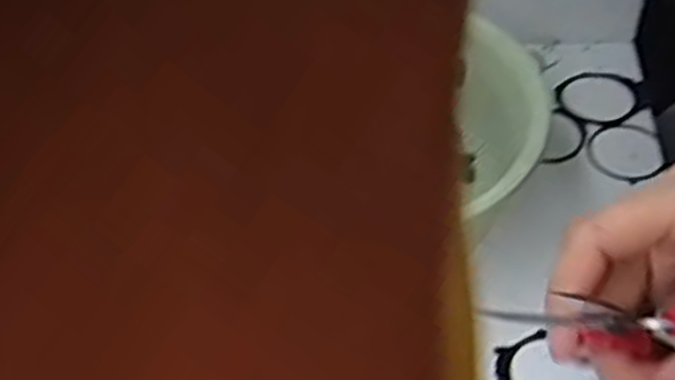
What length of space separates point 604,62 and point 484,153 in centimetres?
11.9

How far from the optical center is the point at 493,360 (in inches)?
16.66

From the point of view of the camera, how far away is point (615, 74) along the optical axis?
54.8 centimetres

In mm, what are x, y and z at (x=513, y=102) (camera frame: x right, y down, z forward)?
(100, -51, 485)

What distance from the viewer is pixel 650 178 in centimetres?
49.3

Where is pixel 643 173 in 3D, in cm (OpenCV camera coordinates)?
(17.2, -1.1, 49.6)

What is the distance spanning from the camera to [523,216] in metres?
0.479

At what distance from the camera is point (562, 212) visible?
18.91 inches

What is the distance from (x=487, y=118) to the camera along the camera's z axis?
489 millimetres

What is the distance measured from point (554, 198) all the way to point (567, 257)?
19.5 cm

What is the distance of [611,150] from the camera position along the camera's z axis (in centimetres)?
50.6

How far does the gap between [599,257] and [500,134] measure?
0.216 metres

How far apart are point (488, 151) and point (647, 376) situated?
0.221 meters

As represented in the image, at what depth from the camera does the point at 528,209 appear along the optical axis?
481 millimetres

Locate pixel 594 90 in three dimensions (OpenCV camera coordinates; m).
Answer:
(0.160, -0.063, 0.539)

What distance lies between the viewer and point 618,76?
1.793 ft
